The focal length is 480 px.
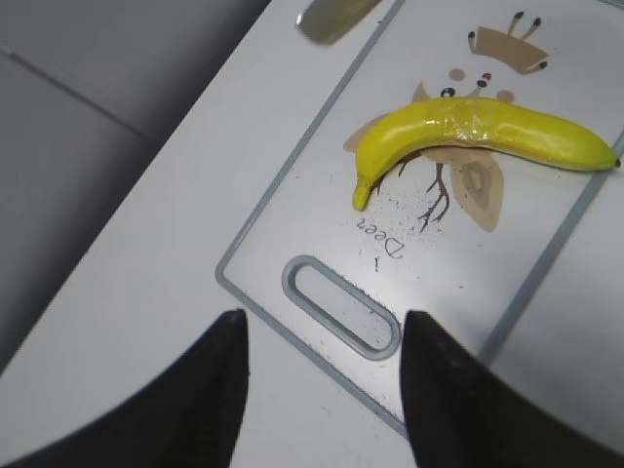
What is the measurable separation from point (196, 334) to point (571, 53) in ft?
1.24

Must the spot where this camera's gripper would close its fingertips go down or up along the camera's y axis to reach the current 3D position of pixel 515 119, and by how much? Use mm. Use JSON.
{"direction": "up", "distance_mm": 103}

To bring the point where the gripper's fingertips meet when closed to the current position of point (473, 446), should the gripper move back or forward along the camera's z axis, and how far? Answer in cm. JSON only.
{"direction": "back", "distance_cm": 3.2}

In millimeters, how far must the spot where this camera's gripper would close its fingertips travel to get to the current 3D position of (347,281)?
266

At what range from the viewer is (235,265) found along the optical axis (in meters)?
0.42

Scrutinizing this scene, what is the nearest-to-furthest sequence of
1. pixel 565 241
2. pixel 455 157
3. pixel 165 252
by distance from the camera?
pixel 565 241 → pixel 455 157 → pixel 165 252

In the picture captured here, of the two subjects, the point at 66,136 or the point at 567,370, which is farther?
the point at 66,136

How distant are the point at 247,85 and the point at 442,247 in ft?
0.79

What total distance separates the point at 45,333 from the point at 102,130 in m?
0.21

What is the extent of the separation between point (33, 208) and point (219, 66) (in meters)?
0.23

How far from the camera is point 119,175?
0.51m

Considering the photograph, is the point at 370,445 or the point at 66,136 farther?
the point at 66,136

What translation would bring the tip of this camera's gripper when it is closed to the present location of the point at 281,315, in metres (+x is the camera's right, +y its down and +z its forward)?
(-0.030, 0.048, 0.278)

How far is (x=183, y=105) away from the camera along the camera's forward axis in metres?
0.51

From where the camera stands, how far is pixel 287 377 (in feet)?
1.28

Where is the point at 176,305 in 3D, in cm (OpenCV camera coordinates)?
(-12.6, 7.8, 43.6)

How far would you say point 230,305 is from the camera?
1.374 ft

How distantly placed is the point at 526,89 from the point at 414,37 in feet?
0.34

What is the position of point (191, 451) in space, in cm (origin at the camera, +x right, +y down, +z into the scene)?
(-2.4, 4.6, 9.5)

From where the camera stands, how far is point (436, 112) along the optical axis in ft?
1.17

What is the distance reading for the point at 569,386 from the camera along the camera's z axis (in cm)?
32.6

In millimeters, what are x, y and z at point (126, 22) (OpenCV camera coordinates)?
(-171, -178, 436)

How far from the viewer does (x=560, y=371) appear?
1.080ft

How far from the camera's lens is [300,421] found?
379mm

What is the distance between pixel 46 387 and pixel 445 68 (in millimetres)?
470

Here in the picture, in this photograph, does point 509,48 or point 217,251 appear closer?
point 509,48

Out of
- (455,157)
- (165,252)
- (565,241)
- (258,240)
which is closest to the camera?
(565,241)
